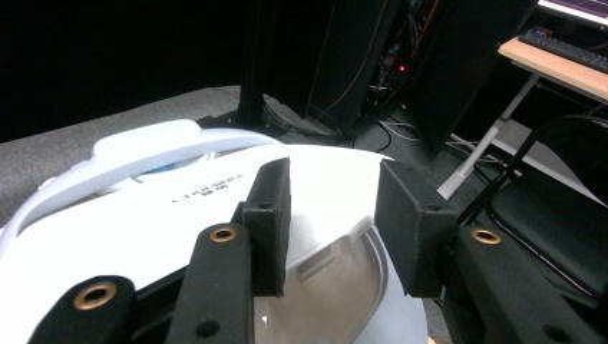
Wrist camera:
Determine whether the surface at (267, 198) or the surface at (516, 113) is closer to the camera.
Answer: the surface at (267, 198)
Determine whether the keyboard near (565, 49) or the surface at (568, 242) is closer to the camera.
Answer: the surface at (568, 242)
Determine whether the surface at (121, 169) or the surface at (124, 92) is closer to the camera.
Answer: the surface at (121, 169)
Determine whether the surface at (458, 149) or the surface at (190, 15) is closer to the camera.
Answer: the surface at (190, 15)
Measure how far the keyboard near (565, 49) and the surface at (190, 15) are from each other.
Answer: approximately 54.7 inches
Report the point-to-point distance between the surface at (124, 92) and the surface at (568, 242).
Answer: approximately 63.2 inches
